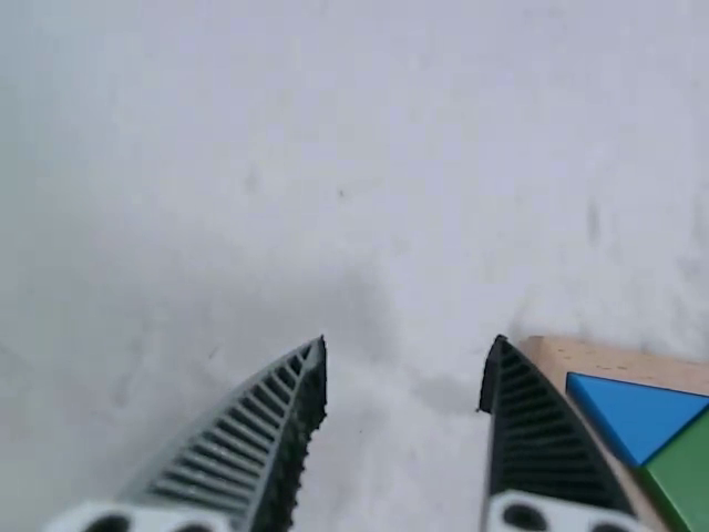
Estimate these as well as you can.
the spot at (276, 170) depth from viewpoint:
162 millimeters
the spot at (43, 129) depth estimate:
157 millimeters
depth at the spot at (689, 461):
149 millimeters
